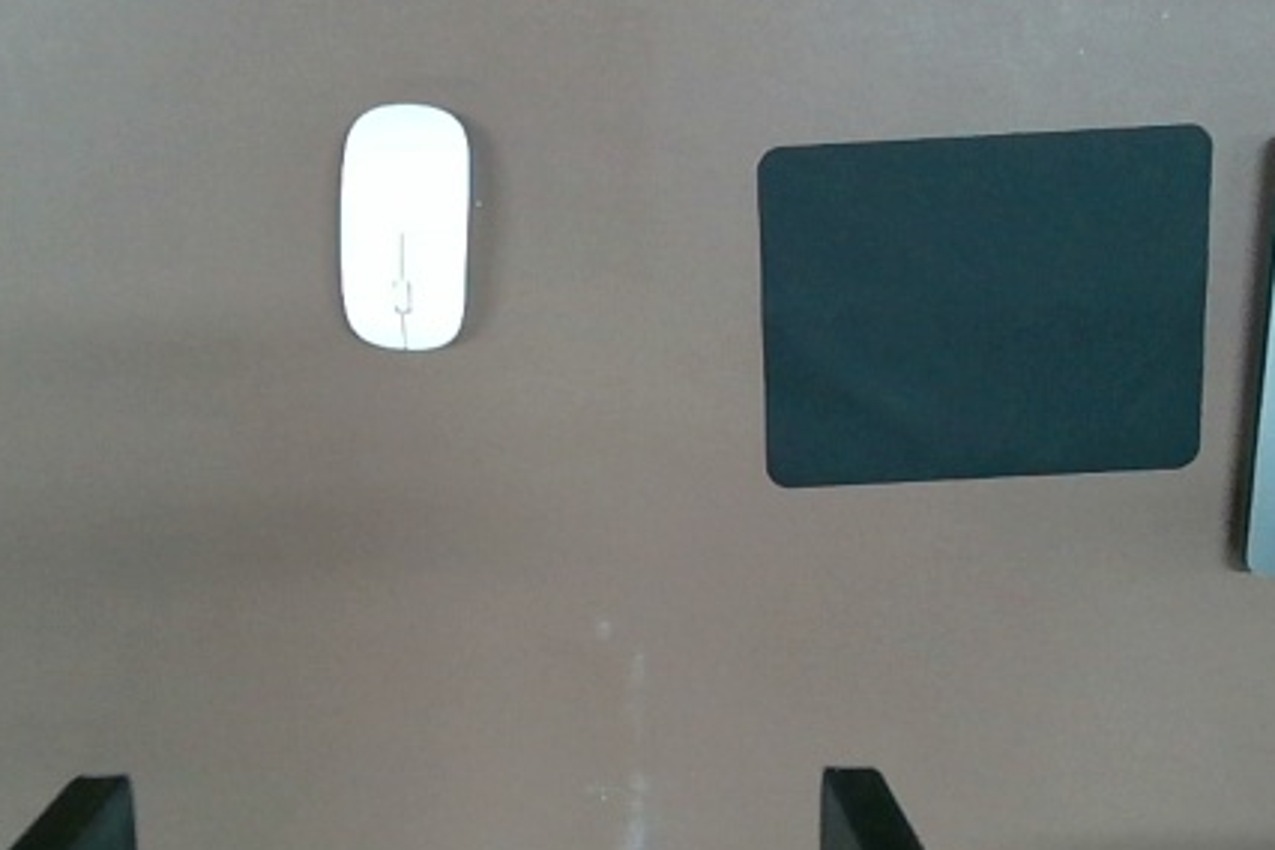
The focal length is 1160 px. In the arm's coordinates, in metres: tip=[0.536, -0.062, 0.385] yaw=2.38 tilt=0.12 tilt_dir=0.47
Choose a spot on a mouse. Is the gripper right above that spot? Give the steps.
Mouse: pixel (405, 154)
Where the gripper would land: (567, 320)
Error right in the picture ≈ -0.072 m
Error up in the picture ≈ 0.080 m
Picture right, in the arm's axes = (cos(yaw), sin(yaw)) = (cos(2.38), sin(2.38)) = (-0.724, 0.690)
Picture up, in the arm's axes = (-sin(yaw), cos(yaw)) = (-0.690, -0.724)
Move = error right · picture right + error up · picture up = -0.072 · (-0.724, 0.690) + 0.080 · (-0.690, -0.724) = (-0.003, -0.108) m
Target = tip + move = (0.536, -0.062) + (-0.003, -0.108) = (0.533, -0.170) m
Length of the move = √((-0.003)² + (-0.108)²) = 0.108 m
Lined up (within 0.02 m)? 0.108 ≥ 0.02, so no
